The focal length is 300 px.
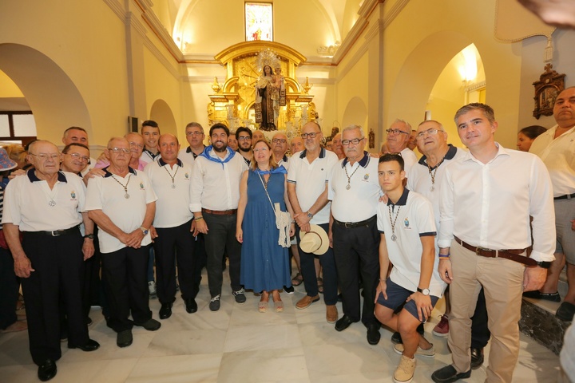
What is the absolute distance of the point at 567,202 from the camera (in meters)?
2.46

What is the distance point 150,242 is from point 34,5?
3.55 m

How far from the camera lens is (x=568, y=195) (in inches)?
96.5

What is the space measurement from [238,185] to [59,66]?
3.33 metres

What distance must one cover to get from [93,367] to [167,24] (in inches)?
434

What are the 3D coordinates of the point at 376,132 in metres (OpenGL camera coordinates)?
(2.28, 1.50, -7.62)

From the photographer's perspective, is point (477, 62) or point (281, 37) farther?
point (281, 37)

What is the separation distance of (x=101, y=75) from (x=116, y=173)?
151 inches

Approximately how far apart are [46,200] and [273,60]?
9305mm

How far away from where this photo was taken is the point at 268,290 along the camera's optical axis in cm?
317

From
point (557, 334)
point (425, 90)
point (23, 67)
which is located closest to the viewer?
point (557, 334)

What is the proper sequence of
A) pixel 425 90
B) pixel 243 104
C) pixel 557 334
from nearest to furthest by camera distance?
pixel 557 334 → pixel 425 90 → pixel 243 104

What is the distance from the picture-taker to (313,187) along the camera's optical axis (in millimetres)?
2992

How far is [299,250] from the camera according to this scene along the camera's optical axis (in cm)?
316

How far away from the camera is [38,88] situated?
4.57 meters

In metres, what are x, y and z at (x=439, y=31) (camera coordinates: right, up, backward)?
(2.56, 2.70, -5.01)

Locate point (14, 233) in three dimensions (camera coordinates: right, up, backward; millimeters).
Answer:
(-1965, -302, -2143)

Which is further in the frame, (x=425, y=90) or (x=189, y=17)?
(x=189, y=17)

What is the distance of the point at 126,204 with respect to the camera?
2562mm

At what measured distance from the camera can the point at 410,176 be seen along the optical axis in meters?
2.72

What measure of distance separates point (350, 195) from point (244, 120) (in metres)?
8.23

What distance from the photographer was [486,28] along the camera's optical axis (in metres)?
3.94

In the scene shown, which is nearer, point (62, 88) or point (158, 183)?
point (158, 183)
